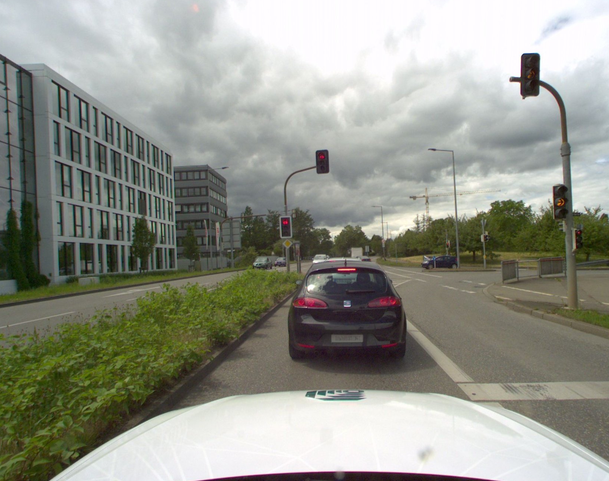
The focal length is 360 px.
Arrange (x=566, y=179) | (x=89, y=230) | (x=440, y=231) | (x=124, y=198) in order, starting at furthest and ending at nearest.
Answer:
1. (x=440, y=231)
2. (x=124, y=198)
3. (x=89, y=230)
4. (x=566, y=179)

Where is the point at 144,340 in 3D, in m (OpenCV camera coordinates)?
(-2.24, 1.41, 5.23)

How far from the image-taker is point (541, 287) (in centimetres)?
1384

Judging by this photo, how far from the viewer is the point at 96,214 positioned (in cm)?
3844

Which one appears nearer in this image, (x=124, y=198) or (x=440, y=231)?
(x=124, y=198)

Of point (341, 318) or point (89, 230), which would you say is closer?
point (341, 318)

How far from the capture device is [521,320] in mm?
7633

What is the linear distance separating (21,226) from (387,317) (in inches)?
1407

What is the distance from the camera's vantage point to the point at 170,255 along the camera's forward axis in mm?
55297

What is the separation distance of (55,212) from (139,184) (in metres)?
15.3

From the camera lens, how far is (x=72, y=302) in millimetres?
14034

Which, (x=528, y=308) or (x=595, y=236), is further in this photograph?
(x=595, y=236)

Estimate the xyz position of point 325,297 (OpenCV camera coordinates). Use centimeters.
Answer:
(31, 79, 501)

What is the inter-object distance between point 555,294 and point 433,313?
603 cm

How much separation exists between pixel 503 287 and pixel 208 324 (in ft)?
42.7

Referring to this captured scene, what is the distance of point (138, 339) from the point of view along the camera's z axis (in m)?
4.94

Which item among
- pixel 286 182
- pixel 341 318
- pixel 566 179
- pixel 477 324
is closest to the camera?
pixel 341 318

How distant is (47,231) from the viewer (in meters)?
32.3

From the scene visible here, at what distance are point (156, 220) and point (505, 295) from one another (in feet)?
157

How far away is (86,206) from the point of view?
36968mm

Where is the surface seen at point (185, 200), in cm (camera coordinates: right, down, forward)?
(-2391, -789, 7553)

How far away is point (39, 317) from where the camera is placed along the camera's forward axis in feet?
34.9

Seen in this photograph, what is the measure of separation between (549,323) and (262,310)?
6401mm
